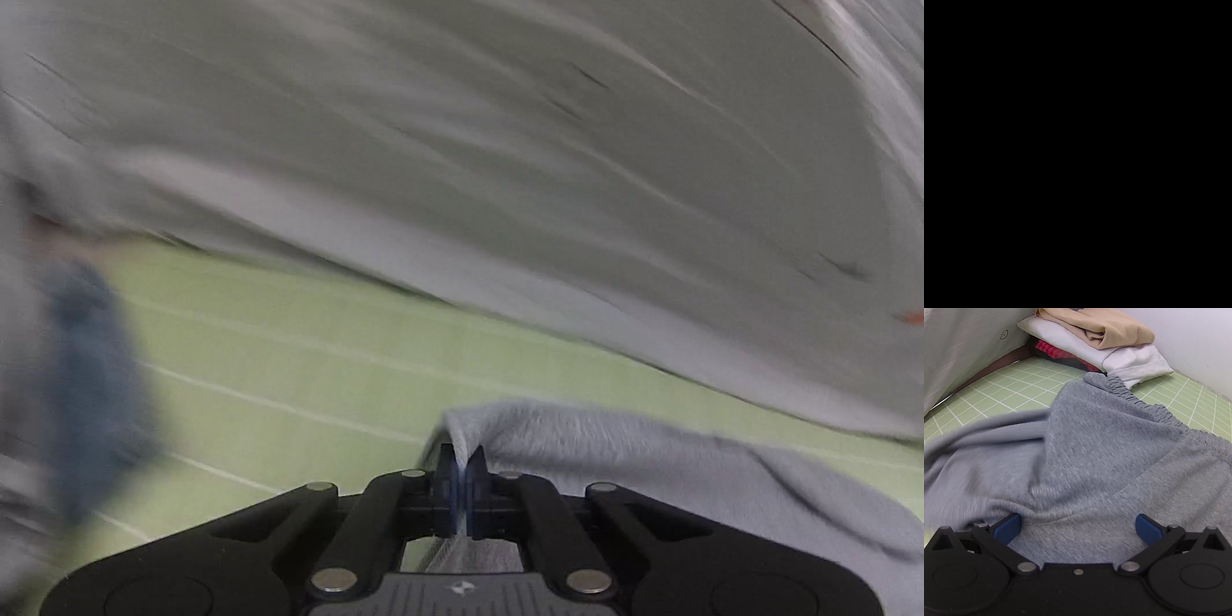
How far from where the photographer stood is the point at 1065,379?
0.334m

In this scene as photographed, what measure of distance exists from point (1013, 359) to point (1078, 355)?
0.720 ft

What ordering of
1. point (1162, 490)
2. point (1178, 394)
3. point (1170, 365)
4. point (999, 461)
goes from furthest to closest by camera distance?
point (1170, 365) → point (1178, 394) → point (999, 461) → point (1162, 490)

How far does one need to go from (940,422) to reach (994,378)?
0.560ft

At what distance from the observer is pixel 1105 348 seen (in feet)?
0.940

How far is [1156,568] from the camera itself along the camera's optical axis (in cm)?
4.9

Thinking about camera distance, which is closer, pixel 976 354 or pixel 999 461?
pixel 999 461

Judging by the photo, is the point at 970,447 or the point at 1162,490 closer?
the point at 1162,490

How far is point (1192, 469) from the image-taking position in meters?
0.170

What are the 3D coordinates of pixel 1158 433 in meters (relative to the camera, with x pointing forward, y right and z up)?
(0.196, 0.098, 0.035)

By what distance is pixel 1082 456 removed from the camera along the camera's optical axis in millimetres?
178

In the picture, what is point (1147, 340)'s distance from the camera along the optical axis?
0.321m

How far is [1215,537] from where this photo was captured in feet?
0.208

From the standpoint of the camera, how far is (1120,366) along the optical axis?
0.274 m

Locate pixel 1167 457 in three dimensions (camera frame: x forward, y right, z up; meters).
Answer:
(0.181, 0.101, 0.007)

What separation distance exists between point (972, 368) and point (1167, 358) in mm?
526

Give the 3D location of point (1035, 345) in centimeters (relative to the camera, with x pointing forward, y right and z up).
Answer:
(38.6, -11.4, 31.5)

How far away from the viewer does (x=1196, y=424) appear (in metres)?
0.253

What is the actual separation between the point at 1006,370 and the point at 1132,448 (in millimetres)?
392

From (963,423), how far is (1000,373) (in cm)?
20.0

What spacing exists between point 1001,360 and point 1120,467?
43.0 centimetres

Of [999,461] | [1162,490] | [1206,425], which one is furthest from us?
[1206,425]

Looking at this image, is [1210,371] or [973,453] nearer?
[973,453]
